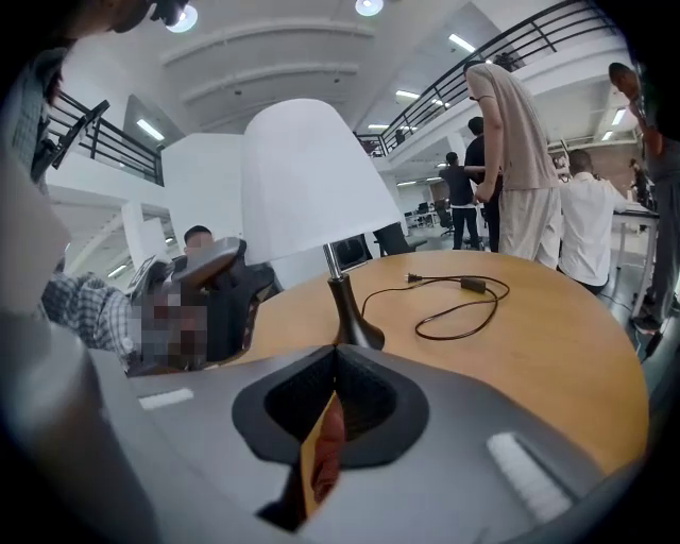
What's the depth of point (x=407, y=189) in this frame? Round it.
468 cm
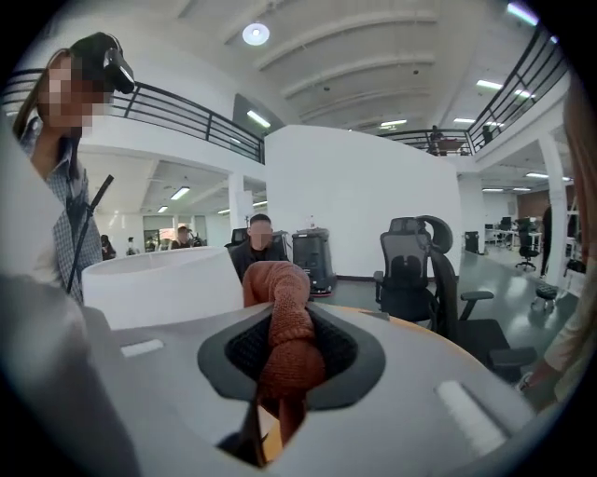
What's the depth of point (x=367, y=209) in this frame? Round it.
215 cm
